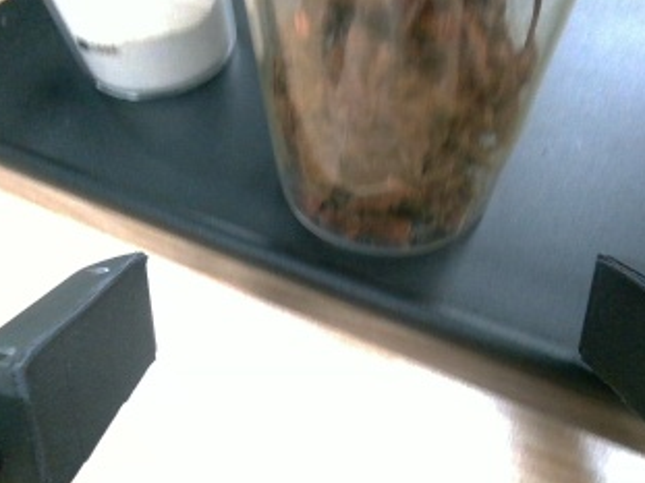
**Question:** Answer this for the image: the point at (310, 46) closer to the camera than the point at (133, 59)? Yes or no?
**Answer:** yes

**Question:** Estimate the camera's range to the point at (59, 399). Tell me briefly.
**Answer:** 6.1 centimeters.

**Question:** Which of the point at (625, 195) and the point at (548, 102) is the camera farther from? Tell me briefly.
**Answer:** The point at (548, 102).

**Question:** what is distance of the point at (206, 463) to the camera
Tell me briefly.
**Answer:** 10.3 centimeters from the camera.

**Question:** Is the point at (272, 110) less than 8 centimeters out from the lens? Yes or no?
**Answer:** no

